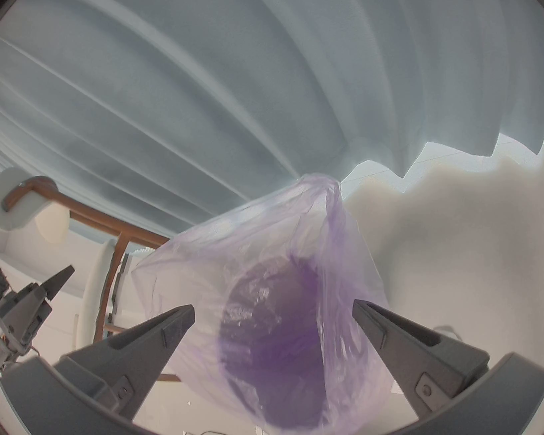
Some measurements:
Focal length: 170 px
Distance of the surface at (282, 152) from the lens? around 12.7 in
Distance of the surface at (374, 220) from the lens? around 14.4 in
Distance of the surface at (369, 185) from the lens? around 15.8 in
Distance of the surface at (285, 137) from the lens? around 11.8 in
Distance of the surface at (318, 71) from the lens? around 9.6 in
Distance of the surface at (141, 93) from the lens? around 9.6 in
